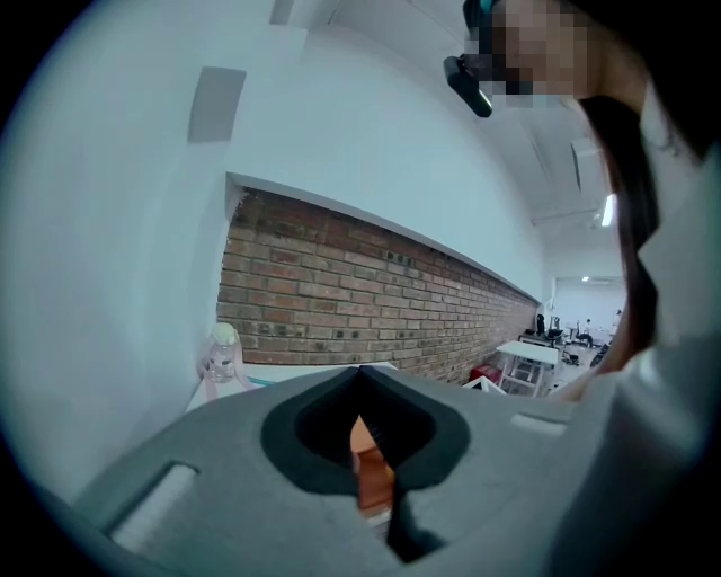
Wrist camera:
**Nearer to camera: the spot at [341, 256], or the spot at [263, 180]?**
The spot at [263, 180]

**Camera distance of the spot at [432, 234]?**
82.3 cm

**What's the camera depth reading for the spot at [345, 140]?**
57.8 cm

